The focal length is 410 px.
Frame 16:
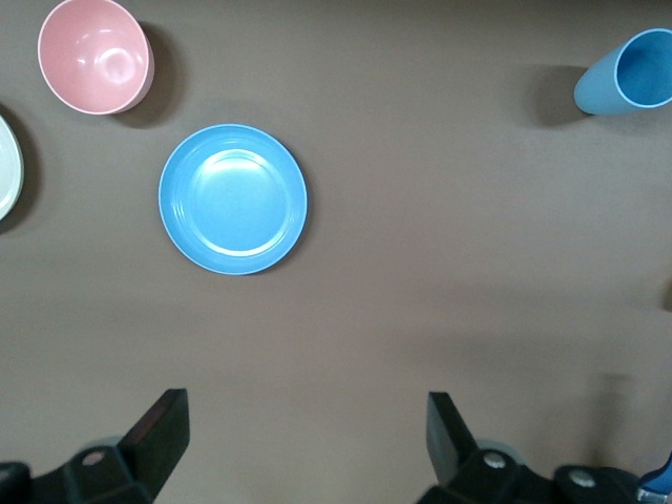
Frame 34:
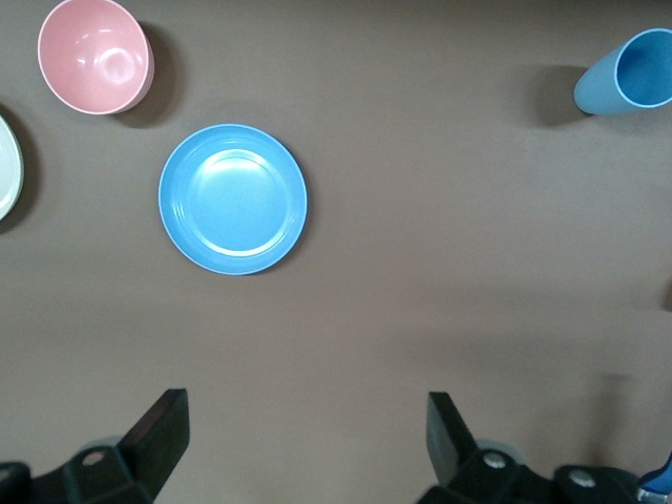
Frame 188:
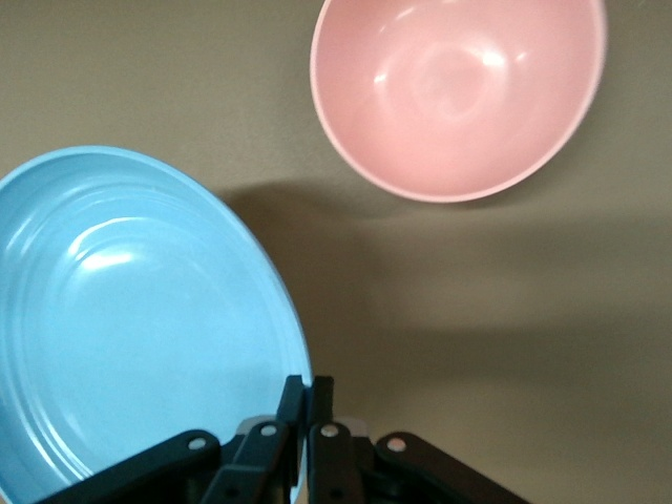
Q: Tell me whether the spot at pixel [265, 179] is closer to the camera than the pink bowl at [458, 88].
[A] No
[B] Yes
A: A
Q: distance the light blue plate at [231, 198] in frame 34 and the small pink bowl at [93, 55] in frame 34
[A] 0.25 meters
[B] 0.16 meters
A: A
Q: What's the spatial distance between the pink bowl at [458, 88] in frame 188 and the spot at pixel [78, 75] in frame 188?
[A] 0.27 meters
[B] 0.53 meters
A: A
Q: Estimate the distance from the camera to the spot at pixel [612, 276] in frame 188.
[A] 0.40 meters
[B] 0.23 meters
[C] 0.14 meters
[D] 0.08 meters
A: B
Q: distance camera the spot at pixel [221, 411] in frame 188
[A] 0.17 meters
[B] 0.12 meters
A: A
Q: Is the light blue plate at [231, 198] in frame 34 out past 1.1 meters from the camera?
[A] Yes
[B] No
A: B
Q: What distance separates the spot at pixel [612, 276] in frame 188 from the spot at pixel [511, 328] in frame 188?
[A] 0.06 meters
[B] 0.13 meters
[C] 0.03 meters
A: A
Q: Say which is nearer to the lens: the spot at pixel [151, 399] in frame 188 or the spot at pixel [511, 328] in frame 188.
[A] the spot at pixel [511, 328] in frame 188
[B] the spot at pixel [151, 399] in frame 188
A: B
